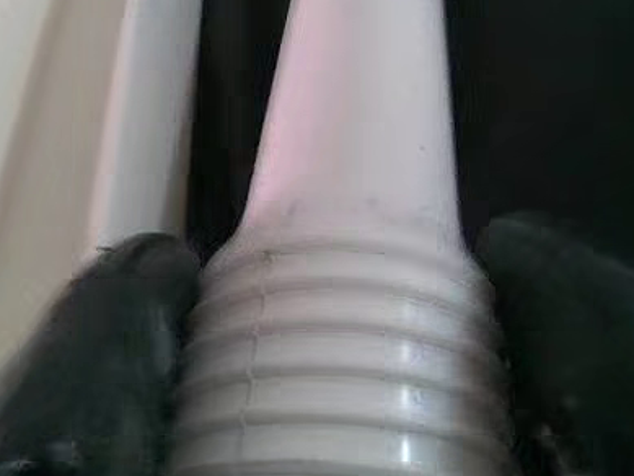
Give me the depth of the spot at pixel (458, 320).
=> 8.2 cm
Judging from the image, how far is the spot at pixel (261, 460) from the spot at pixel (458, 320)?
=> 2.9 cm
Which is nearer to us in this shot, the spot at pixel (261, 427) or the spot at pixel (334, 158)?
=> the spot at pixel (261, 427)
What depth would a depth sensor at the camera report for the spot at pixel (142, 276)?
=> 7.9 cm
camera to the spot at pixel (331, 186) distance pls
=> 9.5 cm
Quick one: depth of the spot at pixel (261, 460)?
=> 7.0 cm
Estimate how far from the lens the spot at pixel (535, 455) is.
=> 7.6 cm
